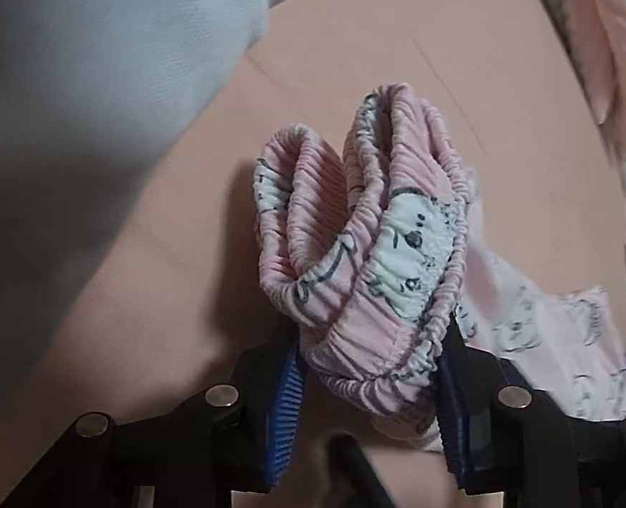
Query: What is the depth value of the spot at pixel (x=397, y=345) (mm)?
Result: About 92 mm.
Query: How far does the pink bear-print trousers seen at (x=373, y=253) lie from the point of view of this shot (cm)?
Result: About 9.1 cm.
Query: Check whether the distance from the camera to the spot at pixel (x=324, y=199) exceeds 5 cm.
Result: Yes.
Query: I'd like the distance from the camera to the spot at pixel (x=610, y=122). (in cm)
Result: About 69.3 cm.
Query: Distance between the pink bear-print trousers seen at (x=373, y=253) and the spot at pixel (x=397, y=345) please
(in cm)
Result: About 2.1 cm.
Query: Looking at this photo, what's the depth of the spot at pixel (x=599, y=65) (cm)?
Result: About 56.8 cm.
